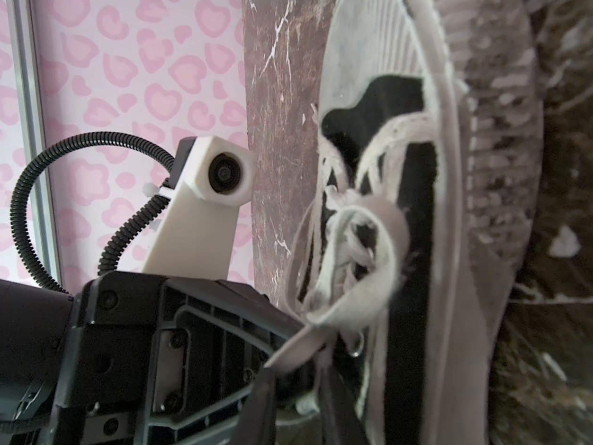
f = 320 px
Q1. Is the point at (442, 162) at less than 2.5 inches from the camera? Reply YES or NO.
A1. NO

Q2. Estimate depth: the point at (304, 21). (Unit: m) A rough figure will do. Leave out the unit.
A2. 0.27

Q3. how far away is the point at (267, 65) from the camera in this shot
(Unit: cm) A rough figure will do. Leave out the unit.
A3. 41

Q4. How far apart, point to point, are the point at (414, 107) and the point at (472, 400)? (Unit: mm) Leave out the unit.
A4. 86

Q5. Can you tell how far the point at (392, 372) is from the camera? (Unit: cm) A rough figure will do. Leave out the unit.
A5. 9

